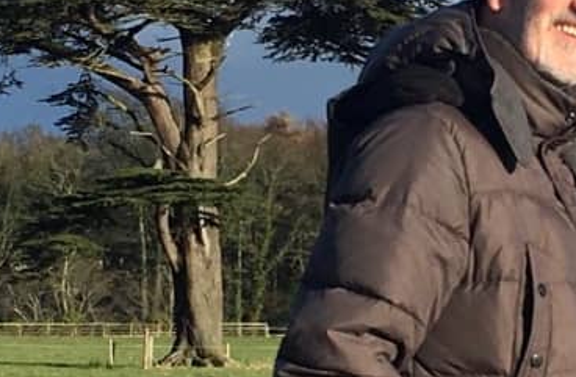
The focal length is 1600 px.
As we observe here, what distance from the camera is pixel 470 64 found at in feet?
7.65

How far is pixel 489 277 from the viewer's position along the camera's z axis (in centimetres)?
222

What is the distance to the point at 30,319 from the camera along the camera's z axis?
61560 mm

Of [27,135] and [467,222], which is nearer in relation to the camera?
[467,222]

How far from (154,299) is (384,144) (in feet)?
194

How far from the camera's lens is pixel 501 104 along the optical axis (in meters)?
2.27

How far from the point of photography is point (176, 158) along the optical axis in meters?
32.6

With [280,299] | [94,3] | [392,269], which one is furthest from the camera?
[280,299]

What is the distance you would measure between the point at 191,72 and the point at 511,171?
101ft

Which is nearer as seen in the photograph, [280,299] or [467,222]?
[467,222]

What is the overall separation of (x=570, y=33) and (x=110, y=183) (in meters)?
28.6

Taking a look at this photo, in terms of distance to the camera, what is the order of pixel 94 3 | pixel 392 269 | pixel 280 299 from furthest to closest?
pixel 280 299 > pixel 94 3 > pixel 392 269

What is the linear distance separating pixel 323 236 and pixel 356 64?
2879cm

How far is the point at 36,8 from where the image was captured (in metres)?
29.1

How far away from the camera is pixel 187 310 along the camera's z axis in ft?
107

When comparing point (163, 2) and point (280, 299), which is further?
point (280, 299)

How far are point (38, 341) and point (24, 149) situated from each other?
1196cm

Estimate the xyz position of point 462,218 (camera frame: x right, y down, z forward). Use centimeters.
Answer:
(24, 4, 221)

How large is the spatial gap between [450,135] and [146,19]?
93.8 feet

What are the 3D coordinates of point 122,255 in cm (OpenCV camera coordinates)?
(-614, 251, 6006)

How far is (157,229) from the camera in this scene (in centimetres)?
3247

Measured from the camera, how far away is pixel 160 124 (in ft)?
108

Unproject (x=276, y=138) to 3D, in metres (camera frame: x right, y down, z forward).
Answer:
(-0.41, -1.79, 57.36)
